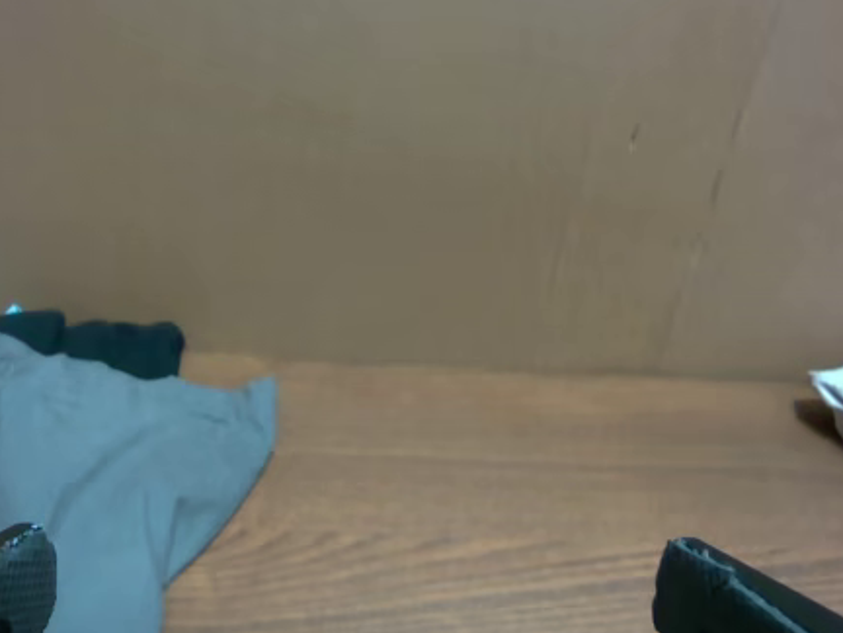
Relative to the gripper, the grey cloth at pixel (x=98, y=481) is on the left.
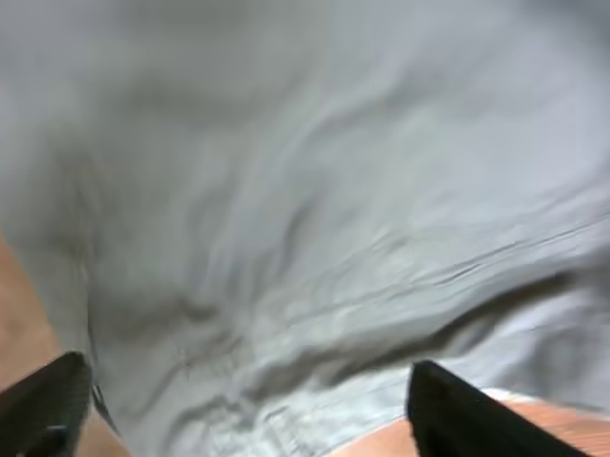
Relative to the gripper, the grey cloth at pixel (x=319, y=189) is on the right.
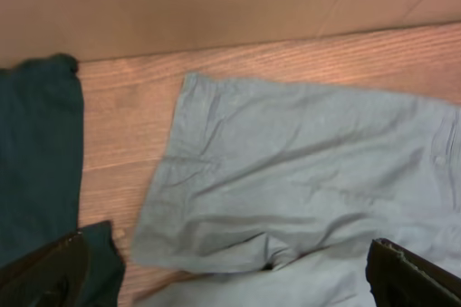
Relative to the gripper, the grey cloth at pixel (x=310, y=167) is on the right.
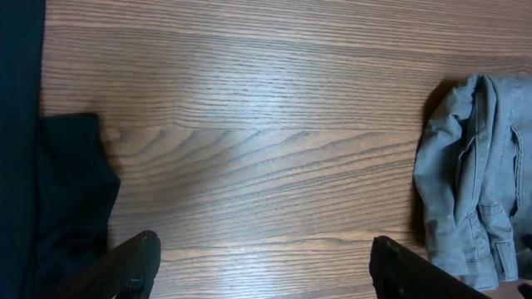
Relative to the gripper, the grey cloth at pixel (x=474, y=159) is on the right.
